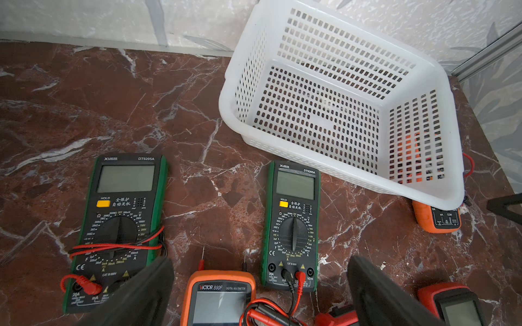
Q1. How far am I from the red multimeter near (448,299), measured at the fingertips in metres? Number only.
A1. 0.367

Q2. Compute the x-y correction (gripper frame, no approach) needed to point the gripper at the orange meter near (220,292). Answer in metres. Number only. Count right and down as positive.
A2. [-0.045, 0.133]

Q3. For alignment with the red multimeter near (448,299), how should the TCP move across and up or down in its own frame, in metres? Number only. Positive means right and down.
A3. [0.285, 0.210]

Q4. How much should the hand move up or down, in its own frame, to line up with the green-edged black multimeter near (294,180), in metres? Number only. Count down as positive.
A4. 0.069

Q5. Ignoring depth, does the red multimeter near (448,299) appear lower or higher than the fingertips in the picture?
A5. lower

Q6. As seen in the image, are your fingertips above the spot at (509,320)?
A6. yes

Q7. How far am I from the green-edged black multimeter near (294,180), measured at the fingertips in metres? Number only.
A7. 0.205

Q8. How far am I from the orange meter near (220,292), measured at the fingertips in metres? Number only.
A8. 0.153

